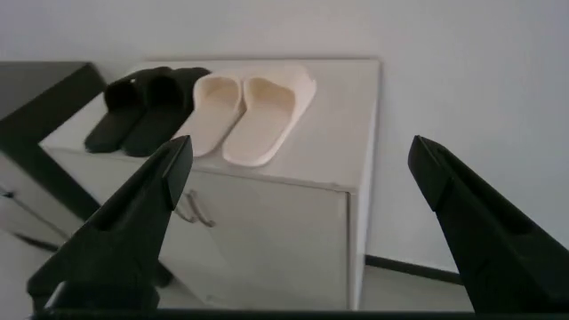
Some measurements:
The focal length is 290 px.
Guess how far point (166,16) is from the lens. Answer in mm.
638 mm
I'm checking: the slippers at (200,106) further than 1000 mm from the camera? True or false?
false
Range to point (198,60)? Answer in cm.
69.9 cm
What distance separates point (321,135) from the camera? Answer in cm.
43.1 cm
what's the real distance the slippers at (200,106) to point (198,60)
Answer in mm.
221 mm
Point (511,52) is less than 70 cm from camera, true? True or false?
true
